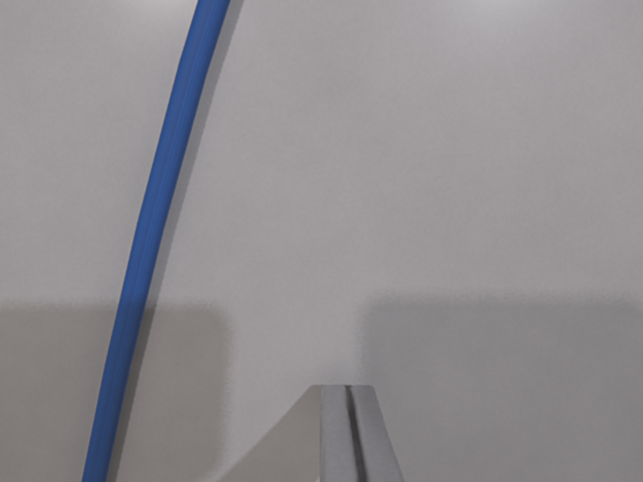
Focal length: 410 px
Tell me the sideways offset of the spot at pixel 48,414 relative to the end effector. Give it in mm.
Left by 74 millimeters.
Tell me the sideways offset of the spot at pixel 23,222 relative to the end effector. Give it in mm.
Left by 73 millimeters.
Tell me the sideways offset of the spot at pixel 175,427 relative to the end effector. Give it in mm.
Left by 43 millimeters.
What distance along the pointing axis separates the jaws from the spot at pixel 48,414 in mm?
5 millimeters.
